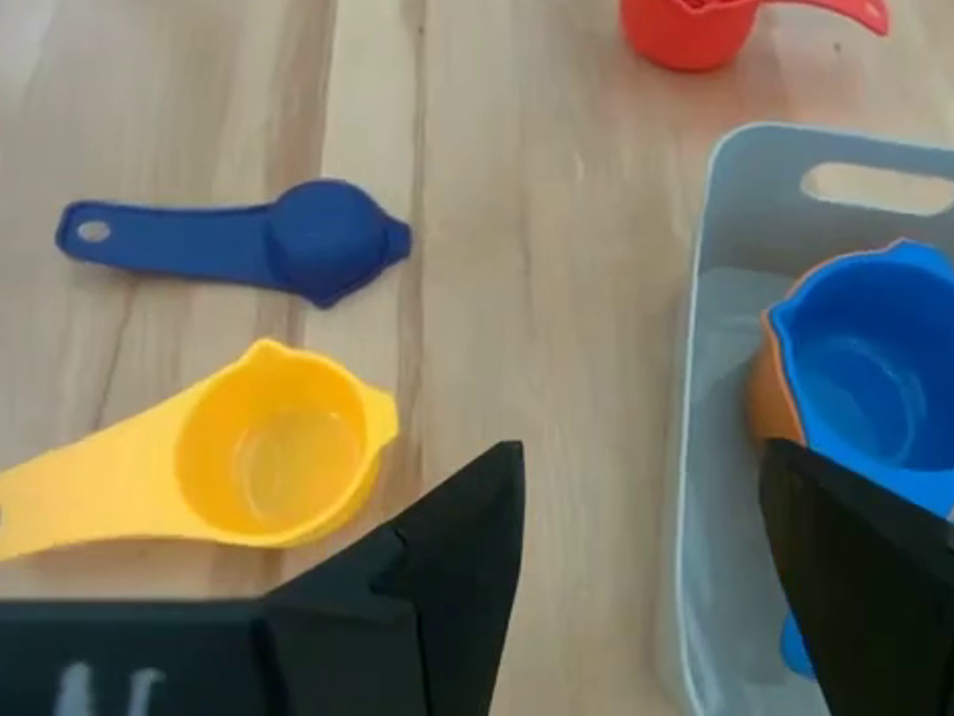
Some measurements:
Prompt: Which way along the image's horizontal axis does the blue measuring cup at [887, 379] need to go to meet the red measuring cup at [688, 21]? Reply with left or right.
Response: Left

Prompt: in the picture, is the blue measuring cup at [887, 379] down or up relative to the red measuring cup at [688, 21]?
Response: Down

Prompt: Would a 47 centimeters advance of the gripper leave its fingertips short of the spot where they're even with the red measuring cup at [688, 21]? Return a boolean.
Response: False

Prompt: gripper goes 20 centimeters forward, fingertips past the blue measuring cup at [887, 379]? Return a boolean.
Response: True

